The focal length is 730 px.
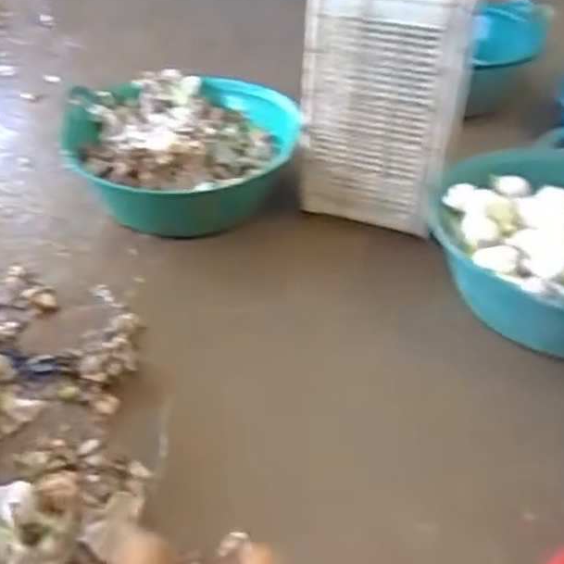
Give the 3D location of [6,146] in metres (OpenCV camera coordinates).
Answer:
(-0.777, -0.380, 1.994)

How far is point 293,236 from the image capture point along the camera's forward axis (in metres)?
1.695

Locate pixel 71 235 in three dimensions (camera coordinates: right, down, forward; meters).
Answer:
(-0.480, -0.105, 1.633)

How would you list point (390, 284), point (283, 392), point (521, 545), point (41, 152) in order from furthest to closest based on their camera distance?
point (41, 152) → point (390, 284) → point (283, 392) → point (521, 545)

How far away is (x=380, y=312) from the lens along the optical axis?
4.990 feet

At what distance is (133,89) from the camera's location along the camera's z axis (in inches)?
75.29

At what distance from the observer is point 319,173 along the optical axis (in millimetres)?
1694

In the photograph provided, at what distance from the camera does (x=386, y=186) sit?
65.61 inches

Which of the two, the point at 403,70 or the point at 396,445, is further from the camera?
the point at 403,70

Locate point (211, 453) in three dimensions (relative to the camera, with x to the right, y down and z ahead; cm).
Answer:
(-12.9, 31.2, 133.5)

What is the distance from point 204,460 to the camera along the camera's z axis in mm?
1327

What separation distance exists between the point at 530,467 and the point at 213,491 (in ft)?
1.834

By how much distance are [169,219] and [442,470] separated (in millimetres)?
756

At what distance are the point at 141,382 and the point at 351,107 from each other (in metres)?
0.760

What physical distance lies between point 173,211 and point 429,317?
0.581 m

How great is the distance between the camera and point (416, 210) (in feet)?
5.462

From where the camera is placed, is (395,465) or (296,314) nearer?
(395,465)

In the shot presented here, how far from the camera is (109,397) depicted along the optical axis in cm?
123.6

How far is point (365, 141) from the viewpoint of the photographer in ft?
5.353

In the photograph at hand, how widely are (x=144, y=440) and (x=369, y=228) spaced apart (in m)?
0.787

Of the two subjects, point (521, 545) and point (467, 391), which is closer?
point (521, 545)

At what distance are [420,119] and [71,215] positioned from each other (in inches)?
33.04

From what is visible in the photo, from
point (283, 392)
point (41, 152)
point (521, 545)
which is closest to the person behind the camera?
point (521, 545)
